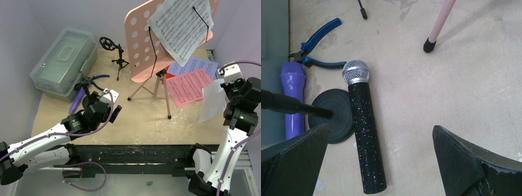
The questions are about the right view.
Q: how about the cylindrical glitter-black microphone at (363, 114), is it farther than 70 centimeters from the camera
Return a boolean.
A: false
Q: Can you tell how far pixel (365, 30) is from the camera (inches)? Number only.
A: 15.1
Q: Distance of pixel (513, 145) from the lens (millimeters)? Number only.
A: 270
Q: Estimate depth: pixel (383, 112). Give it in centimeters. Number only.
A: 33.1
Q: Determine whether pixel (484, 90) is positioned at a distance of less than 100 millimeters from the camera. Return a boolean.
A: false
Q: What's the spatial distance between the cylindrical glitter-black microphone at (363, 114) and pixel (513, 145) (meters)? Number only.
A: 0.243
